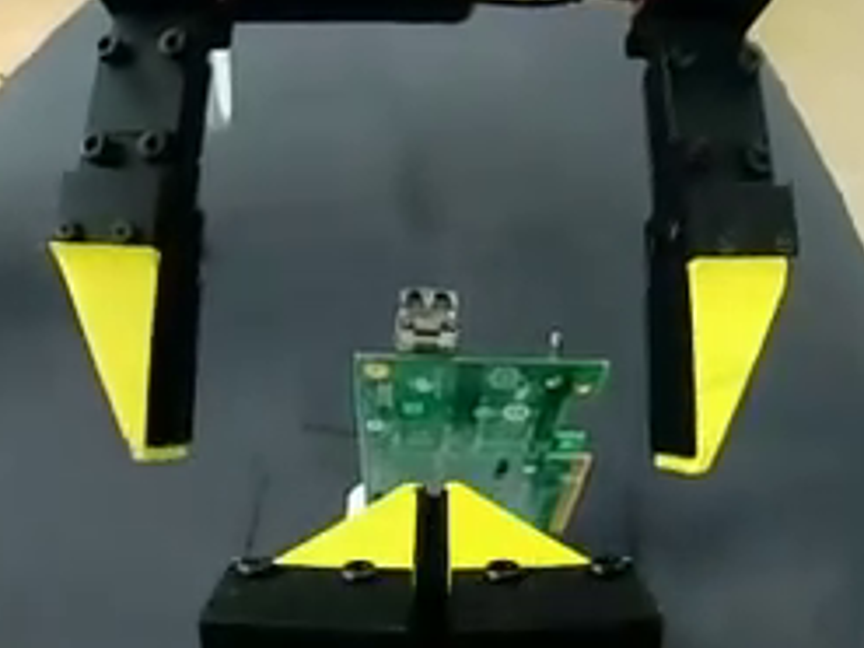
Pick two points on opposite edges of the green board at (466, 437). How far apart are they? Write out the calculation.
Actual size ≈ 6.5 cm
Edges: (359, 428), (585, 448)
Size in pixels = √((585 - 359)² + (448 - 428)²) = 227 px
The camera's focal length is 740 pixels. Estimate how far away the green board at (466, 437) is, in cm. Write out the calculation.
Distance from the camera = focal length · actual size / size in pixels = 740 · 6.5 / 227 = 21.2 cm
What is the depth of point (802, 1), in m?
2.729
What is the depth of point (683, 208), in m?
0.121
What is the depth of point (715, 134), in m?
0.126
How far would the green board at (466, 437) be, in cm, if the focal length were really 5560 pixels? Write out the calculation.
Distance from the camera = focal length · actual size / size in pixels = 5560 · 6.5 / 227 = 159.2 cm
